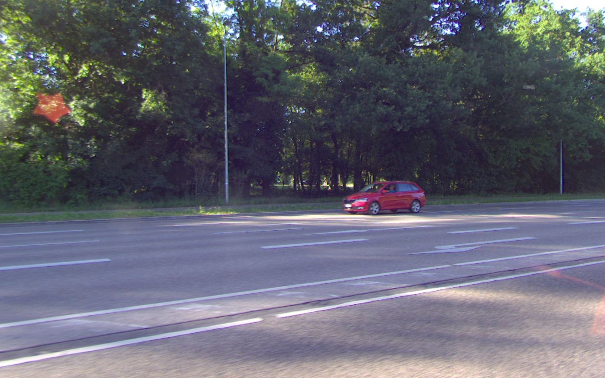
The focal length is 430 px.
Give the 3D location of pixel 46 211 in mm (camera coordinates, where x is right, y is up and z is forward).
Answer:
(-10376, -871, 16845)

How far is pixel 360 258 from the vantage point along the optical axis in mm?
7889

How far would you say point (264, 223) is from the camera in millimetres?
14101

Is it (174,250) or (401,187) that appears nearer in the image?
(174,250)

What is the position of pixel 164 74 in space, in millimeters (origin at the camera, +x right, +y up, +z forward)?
(-7847, 6214, 23808)

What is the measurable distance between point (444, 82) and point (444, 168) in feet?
42.7

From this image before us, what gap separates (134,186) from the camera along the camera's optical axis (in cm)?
2272

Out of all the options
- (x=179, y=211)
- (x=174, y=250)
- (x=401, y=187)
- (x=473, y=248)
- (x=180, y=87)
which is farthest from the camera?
(x=180, y=87)

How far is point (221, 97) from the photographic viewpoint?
27.1 m

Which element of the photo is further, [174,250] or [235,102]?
[235,102]

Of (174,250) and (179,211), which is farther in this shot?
(179,211)

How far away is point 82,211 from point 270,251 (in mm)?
12011

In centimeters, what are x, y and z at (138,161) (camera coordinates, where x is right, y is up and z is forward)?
(-888, 143, 2269)

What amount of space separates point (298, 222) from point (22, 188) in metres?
13.9

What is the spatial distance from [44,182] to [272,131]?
1420cm

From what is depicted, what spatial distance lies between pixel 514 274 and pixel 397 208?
14.7 metres

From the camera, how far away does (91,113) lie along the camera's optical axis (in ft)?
62.7

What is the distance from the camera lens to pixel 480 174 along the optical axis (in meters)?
38.3

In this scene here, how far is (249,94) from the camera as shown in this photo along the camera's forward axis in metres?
27.4

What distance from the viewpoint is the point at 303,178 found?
4577cm

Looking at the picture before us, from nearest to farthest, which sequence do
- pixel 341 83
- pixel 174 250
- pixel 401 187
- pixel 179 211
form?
pixel 174 250
pixel 179 211
pixel 401 187
pixel 341 83

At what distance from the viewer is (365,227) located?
12.7 m

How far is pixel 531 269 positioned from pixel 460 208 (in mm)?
15322
